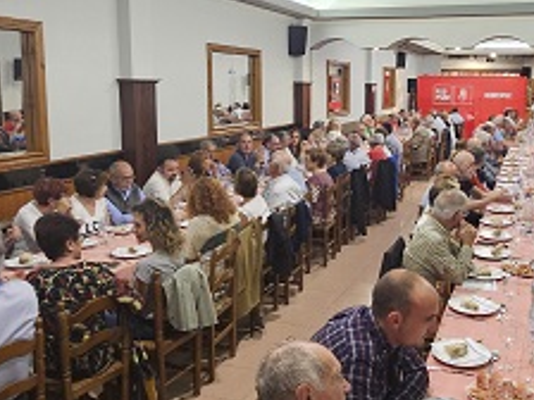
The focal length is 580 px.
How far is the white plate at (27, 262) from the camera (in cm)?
366.0
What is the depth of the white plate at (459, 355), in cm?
235.7
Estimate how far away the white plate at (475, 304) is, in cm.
292.8
